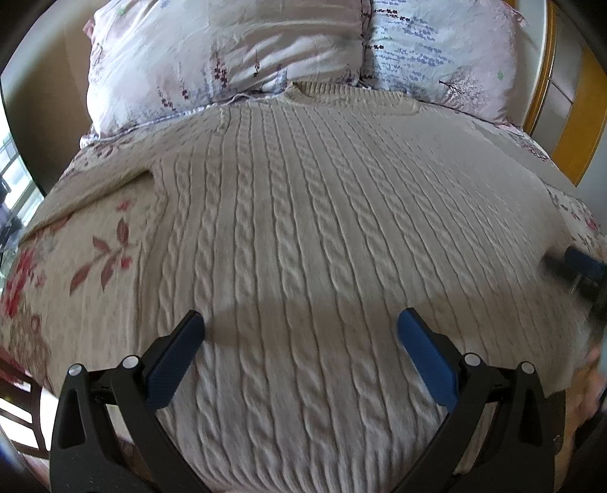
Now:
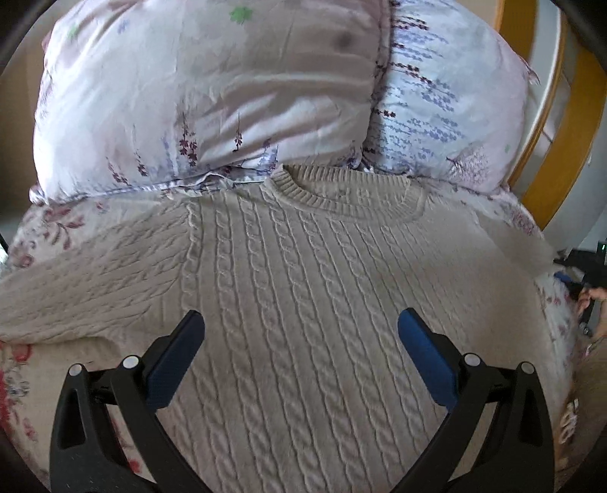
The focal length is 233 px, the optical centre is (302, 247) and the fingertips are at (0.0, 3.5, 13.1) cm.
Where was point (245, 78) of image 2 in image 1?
[257, 25]
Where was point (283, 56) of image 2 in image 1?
[283, 10]
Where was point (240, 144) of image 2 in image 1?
[259, 68]
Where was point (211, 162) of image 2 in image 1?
[238, 85]
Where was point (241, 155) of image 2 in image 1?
[260, 78]
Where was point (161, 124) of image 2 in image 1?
[200, 59]
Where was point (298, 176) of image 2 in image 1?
[306, 90]
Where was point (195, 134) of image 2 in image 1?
[225, 64]
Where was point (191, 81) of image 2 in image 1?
[220, 31]
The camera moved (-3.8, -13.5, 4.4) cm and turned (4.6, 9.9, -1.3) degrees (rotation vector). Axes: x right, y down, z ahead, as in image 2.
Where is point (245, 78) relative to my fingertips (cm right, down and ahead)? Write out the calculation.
Match in image 1: (257, 25)
Lens distortion: too large to triangulate
Depth by eye ≈ 18.4 cm
Right of the camera ≈ -5.7 cm
Down from the camera ≈ -17.0 cm
Offset = (right, down, depth) - fingertips = (-5.7, -17.0, 18.4) - (0.0, 3.5, 13.1) = (-5.7, -20.5, 5.3) cm
Would the fingertips close on that exact spot? no
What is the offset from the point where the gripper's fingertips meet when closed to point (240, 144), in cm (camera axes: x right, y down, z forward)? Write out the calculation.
Match in image 1: (259, 68)
Lens distortion: too large to triangulate
Depth by eye ≈ 23.3 cm
Right of the camera ≈ -6.8 cm
Down from the camera ≈ -11.4 cm
Offset = (right, down, depth) - fingertips = (-6.8, -11.4, 23.3) - (0.0, 3.5, 13.1) = (-6.8, -14.9, 10.2) cm
Would the fingertips close on that exact spot? no
